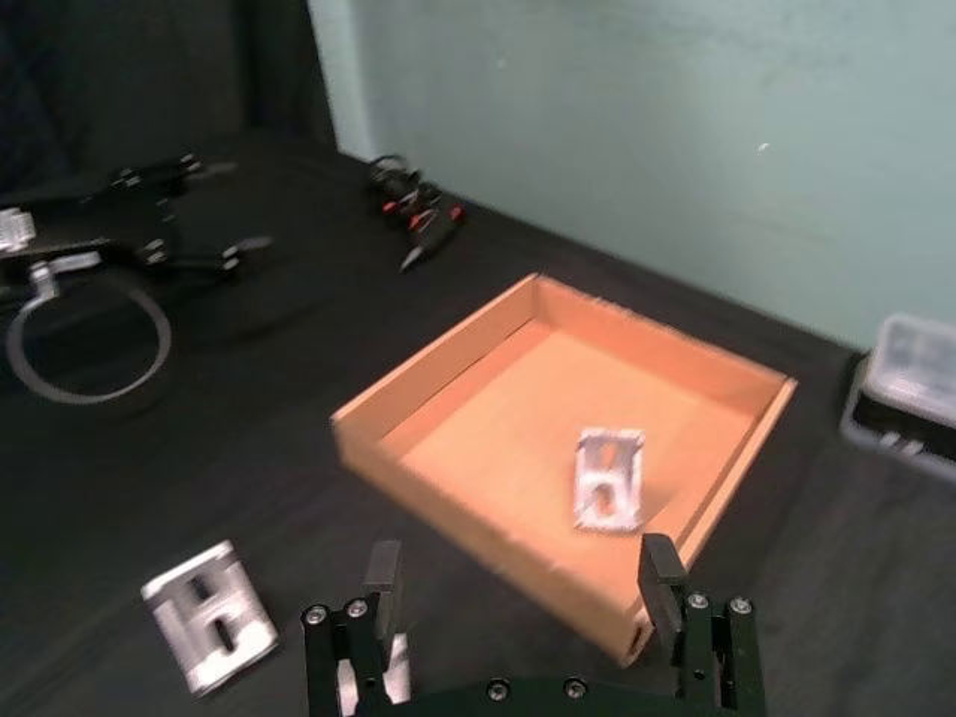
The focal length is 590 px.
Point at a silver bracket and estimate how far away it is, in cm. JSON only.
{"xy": [203, 604], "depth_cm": 28.0}
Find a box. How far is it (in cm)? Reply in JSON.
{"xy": [466, 433], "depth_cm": 38.1}
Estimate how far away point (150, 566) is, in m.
0.31
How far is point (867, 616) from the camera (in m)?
0.29
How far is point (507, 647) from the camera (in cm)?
27.8
